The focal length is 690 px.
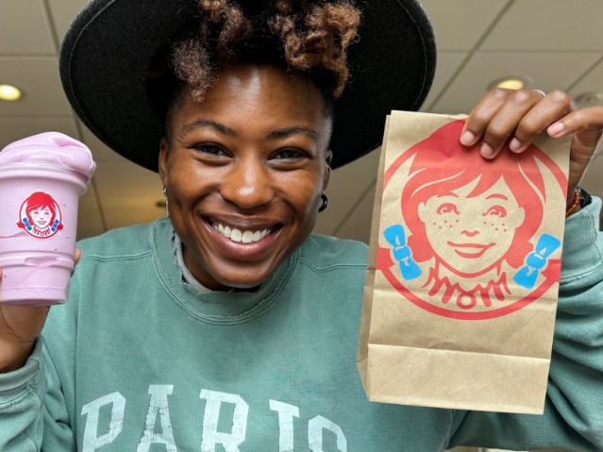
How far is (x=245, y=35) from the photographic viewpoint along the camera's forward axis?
3.45ft

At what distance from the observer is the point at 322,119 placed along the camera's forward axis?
114cm

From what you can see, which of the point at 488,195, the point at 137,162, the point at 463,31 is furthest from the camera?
the point at 463,31

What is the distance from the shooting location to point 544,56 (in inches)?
141

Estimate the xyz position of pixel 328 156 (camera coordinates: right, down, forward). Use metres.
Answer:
(0.05, -0.13, 1.24)

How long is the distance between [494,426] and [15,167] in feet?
2.76

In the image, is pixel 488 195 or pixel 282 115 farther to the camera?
pixel 282 115

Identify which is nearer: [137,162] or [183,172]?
[183,172]

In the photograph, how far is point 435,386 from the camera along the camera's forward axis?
890mm

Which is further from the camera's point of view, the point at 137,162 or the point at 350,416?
the point at 137,162

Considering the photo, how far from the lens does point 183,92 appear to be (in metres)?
1.12

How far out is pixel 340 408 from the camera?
112 centimetres

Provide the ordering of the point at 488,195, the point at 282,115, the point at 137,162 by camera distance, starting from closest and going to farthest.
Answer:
the point at 488,195, the point at 282,115, the point at 137,162

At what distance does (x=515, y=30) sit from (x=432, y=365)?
2.82 m

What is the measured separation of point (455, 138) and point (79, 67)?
2.15ft

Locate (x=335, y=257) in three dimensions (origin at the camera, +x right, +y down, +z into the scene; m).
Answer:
(0.06, 0.06, 1.28)

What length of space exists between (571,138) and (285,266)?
545 mm

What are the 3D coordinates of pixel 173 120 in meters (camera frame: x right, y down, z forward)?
(-0.22, -0.18, 1.14)

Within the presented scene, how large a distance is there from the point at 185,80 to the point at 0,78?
9.57 feet

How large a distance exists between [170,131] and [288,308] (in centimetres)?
37

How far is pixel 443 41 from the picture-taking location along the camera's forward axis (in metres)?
3.41

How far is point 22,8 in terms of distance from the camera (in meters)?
2.96

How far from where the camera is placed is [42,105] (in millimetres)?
3913
